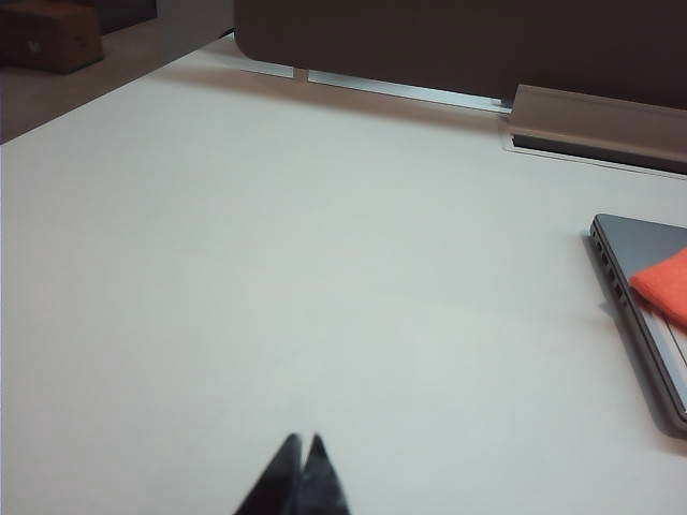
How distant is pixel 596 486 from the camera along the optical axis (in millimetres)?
241

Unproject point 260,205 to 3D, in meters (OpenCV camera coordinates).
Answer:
(-0.084, -0.048, 0.441)

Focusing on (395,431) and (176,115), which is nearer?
(395,431)

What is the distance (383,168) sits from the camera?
533 mm

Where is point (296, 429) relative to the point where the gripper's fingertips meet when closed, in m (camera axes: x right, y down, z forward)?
(-0.020, 0.050, 0.157)

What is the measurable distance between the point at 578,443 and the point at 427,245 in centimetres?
19.6

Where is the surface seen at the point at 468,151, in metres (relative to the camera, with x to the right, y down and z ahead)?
(0.143, -0.132, 0.602)

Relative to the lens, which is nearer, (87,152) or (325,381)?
(325,381)

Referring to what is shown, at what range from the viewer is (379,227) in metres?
0.43

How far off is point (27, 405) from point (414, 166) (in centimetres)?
42.0

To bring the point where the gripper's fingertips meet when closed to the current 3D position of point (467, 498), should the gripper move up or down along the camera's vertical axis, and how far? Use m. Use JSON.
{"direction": "down", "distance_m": 0.075}

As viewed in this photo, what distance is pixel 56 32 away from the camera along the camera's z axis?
2415mm

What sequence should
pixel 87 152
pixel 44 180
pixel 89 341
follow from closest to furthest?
pixel 89 341
pixel 44 180
pixel 87 152

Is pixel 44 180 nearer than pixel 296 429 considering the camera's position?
No

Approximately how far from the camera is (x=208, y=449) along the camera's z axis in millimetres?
239

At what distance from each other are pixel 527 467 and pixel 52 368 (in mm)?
259

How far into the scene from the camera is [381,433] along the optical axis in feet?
0.84

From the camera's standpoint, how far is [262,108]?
0.66 meters

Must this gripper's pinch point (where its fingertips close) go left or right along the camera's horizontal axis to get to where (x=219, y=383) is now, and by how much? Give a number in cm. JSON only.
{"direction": "left", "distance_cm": 6.5}

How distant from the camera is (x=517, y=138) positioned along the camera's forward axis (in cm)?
65.6

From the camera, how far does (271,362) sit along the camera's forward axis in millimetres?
288

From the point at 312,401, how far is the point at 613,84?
65.1 centimetres

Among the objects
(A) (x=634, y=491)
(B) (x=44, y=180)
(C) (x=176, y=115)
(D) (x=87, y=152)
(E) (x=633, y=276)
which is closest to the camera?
(A) (x=634, y=491)

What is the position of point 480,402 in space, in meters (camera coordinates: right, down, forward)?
(0.073, 0.082, 0.278)

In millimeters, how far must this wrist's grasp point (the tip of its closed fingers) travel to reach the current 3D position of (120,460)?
177

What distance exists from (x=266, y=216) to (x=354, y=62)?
397 mm

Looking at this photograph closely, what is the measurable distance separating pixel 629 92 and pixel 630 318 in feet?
1.59
